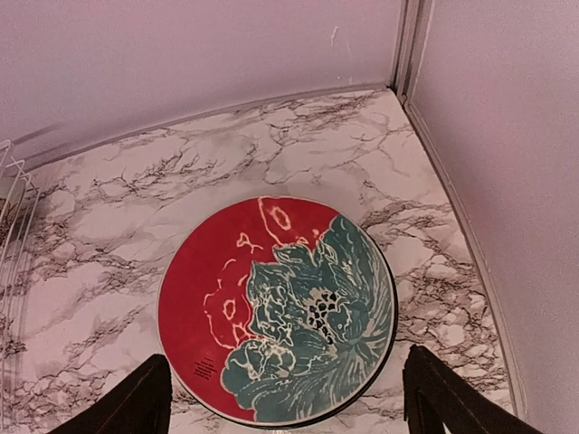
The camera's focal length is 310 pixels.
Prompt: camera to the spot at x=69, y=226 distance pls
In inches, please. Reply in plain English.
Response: The spot at x=69, y=226 appears at a camera distance of 14.7 inches.

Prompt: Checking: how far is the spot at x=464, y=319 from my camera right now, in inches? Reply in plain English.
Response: The estimated depth of the spot at x=464, y=319 from the camera is 10.4 inches.

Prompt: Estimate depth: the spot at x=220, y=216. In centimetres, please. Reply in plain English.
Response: The spot at x=220, y=216 is at a depth of 30.8 centimetres.

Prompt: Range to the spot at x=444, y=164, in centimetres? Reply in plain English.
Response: From the viewpoint of this photo, the spot at x=444, y=164 is 37.5 centimetres away.

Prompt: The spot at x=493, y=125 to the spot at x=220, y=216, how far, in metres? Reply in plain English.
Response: The direct distance between the spot at x=493, y=125 and the spot at x=220, y=216 works out to 0.307 metres.

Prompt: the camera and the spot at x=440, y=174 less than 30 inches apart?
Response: Yes

